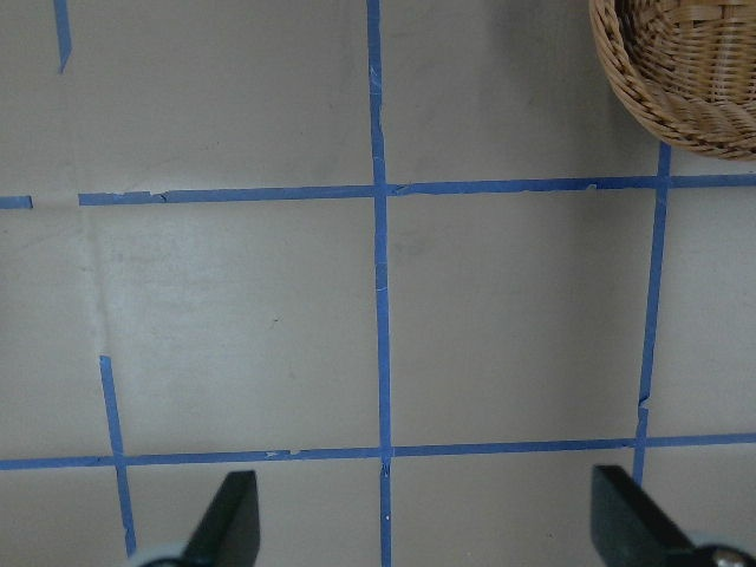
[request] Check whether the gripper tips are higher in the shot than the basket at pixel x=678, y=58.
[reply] no
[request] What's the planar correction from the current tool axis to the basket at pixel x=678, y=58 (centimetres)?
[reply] 21.8 centimetres right / 20.2 centimetres up
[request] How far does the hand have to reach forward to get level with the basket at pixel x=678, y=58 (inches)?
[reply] 11.3 inches
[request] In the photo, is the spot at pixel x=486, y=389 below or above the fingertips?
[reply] above
